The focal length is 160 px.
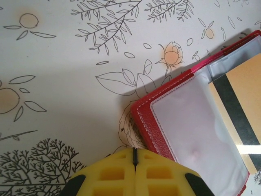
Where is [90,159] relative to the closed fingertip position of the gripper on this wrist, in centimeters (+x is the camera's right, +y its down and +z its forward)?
(-2.4, -0.1, -0.7)

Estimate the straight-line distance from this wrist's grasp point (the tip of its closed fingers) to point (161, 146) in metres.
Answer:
0.017

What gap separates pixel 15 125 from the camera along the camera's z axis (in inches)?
2.96

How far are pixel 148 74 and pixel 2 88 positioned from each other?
80 mm

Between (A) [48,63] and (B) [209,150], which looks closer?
(A) [48,63]

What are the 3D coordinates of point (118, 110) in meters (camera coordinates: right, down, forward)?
(-0.008, 0.008, 0.096)

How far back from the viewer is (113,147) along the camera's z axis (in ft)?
0.304

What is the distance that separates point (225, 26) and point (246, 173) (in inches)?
5.05

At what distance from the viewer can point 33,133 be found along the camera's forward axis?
0.078m

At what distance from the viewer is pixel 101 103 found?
0.304ft

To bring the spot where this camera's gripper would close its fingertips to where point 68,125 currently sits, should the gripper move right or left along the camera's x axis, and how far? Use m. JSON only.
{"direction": "left", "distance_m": 0.035}

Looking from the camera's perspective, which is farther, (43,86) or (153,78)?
(153,78)

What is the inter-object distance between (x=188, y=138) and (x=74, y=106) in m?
0.076

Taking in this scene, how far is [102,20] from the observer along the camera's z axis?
0.320ft

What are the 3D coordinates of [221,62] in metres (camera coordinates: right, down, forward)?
(0.072, -0.029, 0.127)

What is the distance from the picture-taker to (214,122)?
119 millimetres

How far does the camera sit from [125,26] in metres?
0.104

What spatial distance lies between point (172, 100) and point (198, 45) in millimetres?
58

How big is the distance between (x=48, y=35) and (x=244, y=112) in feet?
0.481

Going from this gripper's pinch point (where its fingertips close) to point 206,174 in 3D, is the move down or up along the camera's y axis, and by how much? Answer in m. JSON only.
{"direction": "down", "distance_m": 0.019}

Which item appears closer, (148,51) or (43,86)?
(43,86)

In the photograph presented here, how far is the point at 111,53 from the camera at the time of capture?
0.321 ft

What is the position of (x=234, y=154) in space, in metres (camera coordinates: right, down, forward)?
(0.081, 0.044, 0.124)

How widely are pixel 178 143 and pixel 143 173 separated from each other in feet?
0.153

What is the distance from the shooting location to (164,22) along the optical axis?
11.7 centimetres
